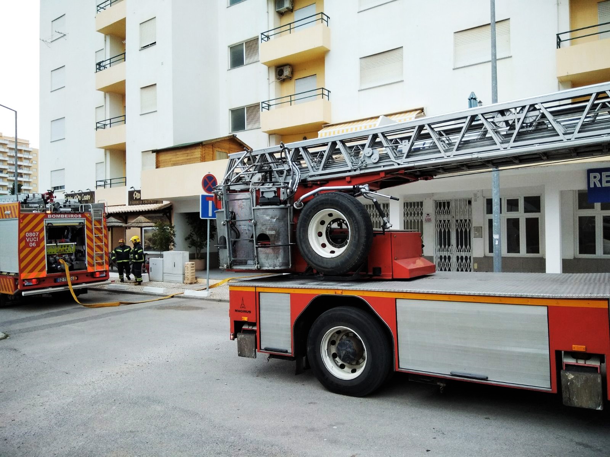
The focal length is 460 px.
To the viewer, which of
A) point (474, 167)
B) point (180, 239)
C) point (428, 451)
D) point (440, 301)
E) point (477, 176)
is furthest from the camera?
point (180, 239)

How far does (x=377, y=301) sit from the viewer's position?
5.12 meters

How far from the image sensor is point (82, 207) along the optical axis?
13.7 m

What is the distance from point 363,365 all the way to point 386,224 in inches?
69.2

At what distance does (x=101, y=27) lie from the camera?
2561 centimetres

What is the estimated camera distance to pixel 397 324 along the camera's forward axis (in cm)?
497

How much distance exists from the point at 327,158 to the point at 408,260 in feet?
5.65

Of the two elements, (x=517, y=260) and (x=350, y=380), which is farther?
(x=517, y=260)

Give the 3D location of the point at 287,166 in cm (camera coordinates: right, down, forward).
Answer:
(-25, -88, 655)

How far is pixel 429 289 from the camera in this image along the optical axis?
484 centimetres

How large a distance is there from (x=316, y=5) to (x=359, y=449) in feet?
62.3

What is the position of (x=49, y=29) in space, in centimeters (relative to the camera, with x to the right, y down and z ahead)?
(-1670, -1299, 3020)

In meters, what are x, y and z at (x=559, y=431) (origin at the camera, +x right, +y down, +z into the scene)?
(2.35, 1.87, 4.25)

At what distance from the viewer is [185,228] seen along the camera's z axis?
2120 cm

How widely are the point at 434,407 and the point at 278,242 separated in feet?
8.92

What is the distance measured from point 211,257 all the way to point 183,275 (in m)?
6.10

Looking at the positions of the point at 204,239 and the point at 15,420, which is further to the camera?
the point at 204,239

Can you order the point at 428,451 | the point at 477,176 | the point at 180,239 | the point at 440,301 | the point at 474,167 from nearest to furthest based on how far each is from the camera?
the point at 428,451, the point at 440,301, the point at 474,167, the point at 477,176, the point at 180,239

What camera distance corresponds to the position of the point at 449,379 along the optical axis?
15.3 ft

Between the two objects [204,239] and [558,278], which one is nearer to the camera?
[558,278]

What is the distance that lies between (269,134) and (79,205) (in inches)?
357

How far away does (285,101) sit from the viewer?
65.6ft

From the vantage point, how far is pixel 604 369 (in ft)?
13.3
